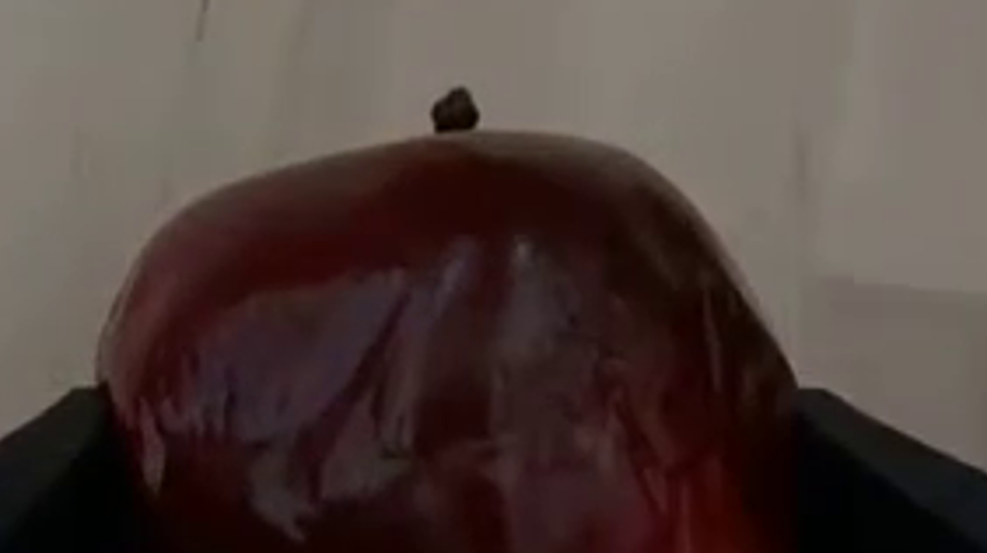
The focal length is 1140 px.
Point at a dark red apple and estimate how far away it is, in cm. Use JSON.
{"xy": [456, 495], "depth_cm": 8.4}
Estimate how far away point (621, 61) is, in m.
0.183
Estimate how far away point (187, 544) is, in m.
0.089
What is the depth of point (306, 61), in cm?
17.6
